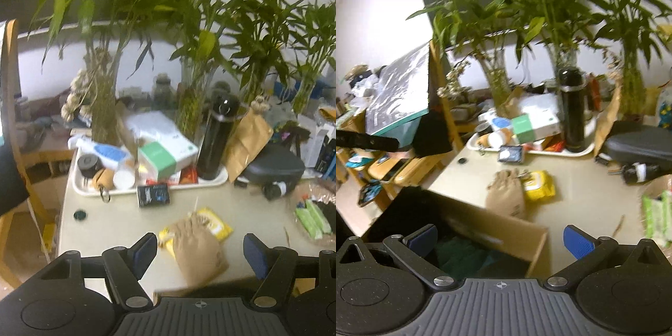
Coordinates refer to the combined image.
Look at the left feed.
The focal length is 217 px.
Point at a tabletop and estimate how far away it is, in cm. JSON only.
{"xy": [109, 224], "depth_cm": 44.4}
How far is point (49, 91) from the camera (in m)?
0.835
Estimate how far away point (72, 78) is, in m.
0.848
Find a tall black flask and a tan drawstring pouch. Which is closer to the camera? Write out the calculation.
Tall black flask: at (217, 140), depth: about 53.1 cm
Tan drawstring pouch: at (199, 250), depth: about 40.1 cm
Depths: 40.1 < 53.1
Closer to the camera: tan drawstring pouch
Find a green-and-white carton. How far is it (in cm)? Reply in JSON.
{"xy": [164, 154], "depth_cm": 52.0}
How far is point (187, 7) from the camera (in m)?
0.358
